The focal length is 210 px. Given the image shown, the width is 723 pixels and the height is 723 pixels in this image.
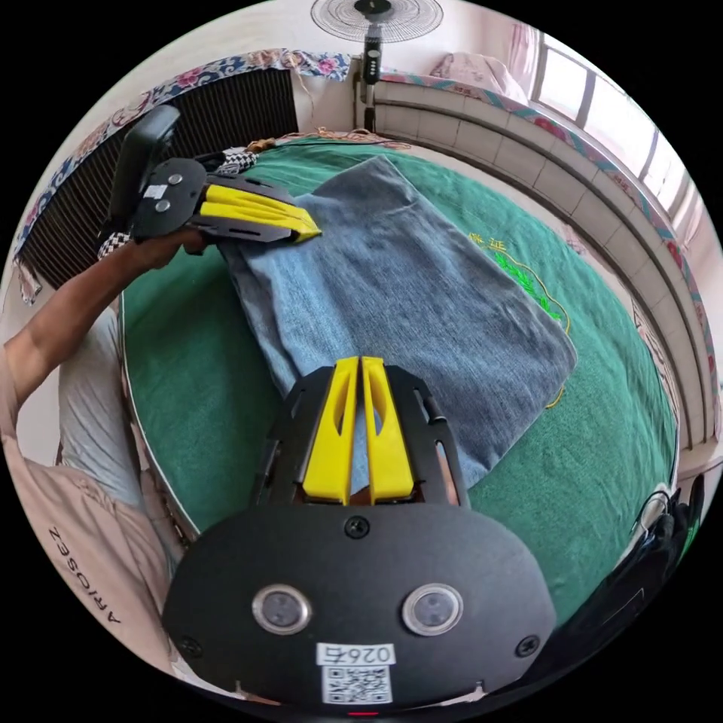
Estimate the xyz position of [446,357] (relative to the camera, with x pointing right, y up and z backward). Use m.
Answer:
(0.074, 0.009, -0.178)

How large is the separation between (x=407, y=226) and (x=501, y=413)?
217 mm

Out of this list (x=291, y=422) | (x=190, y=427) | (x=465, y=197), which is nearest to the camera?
(x=291, y=422)

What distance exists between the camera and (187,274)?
0.229 m

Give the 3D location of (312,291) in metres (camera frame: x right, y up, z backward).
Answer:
(-0.048, 0.072, -0.190)

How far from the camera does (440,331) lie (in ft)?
0.611

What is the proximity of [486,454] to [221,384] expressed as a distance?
0.828 ft

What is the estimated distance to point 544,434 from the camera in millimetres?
172

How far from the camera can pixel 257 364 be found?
0.186 m

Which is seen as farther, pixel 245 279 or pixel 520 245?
pixel 520 245

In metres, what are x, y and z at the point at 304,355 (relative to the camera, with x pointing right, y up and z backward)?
(-0.047, 0.010, -0.164)

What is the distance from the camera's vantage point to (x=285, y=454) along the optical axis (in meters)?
0.068

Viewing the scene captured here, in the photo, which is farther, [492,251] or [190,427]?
[492,251]

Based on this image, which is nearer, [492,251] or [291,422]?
[291,422]

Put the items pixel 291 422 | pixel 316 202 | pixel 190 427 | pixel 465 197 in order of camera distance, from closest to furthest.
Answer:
pixel 291 422, pixel 190 427, pixel 316 202, pixel 465 197

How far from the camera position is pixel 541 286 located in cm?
24.7

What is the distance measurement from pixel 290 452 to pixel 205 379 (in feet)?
0.571

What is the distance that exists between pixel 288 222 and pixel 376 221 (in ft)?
0.330

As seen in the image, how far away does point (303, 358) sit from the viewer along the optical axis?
0.162 m

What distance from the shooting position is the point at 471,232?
0.935 feet

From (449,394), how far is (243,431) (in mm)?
183

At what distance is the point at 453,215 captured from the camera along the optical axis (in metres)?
0.303
